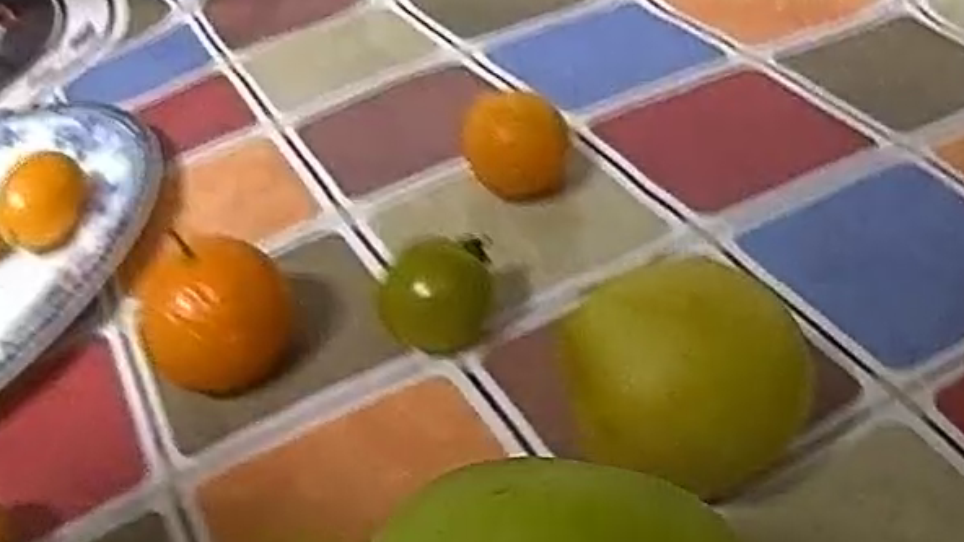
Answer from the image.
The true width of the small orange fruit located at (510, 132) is 3.1 centimeters.
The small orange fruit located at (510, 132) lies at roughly 27.7 centimeters from the camera.
